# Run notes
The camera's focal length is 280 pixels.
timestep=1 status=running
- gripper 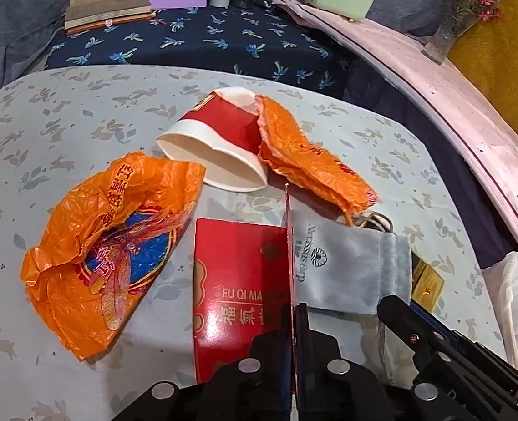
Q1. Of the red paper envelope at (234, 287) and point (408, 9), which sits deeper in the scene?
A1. Point (408, 9).

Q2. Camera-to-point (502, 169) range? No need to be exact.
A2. 33 cm.

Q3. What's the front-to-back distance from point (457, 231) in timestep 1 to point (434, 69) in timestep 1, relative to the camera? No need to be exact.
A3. 40 cm.

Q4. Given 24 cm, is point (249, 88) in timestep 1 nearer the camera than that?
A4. Nope.

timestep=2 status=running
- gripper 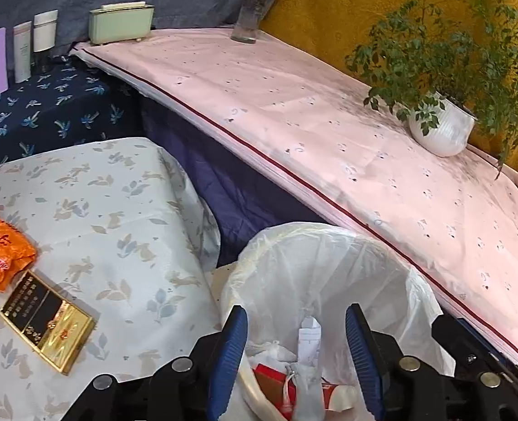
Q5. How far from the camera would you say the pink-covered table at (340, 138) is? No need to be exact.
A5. 45 cm.

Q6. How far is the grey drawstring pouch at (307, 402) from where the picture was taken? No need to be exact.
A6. 29 cm.

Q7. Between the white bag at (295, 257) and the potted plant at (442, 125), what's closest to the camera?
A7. The white bag.

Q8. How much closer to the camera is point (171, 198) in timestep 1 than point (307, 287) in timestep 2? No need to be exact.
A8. 18 cm.

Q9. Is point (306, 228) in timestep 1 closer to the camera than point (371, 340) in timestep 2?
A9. Nope.

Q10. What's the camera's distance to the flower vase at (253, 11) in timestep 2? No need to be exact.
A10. 83 cm.

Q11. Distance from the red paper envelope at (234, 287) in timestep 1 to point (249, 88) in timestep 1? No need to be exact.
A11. 26 cm.

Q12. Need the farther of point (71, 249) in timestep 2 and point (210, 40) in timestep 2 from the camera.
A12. Point (210, 40) in timestep 2.

